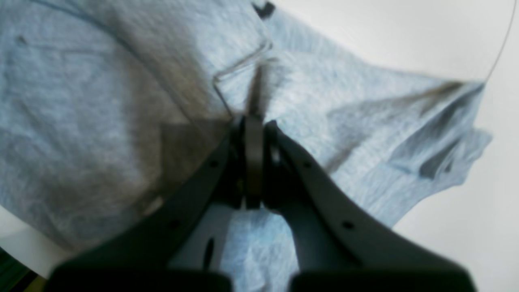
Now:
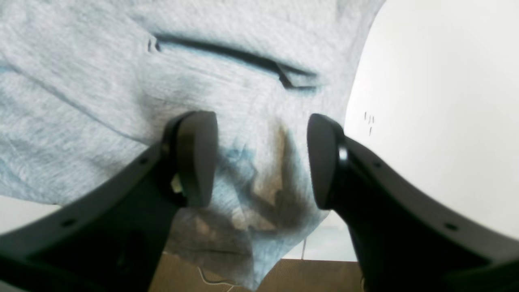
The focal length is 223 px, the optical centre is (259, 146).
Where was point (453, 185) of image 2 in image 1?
out of view
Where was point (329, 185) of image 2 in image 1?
on the gripper
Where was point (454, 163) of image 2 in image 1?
out of view
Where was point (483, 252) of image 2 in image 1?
on the gripper
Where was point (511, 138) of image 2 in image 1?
out of view
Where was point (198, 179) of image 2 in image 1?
on the gripper
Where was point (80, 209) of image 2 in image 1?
on the gripper
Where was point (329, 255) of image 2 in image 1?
out of view
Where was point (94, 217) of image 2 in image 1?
on the gripper
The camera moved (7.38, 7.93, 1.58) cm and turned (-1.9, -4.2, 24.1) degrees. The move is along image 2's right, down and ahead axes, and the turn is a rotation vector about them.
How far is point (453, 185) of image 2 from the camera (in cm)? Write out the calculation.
In image 1: out of view, so can't triangulate
Depth by eye ≈ 18.9 cm
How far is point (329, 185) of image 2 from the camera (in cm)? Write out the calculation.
In image 1: it moves with the camera, so can't triangulate
Depth by eye ≈ 8.4 cm
